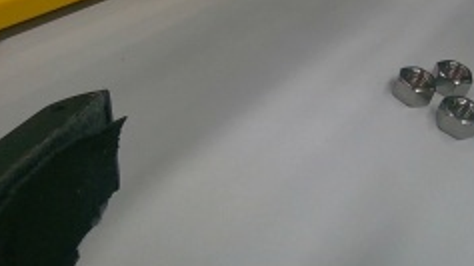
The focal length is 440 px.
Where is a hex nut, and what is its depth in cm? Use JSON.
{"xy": [455, 77], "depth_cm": 24.6}
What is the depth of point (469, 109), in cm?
22.7
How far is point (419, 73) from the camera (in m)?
0.245
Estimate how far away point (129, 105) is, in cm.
21.3
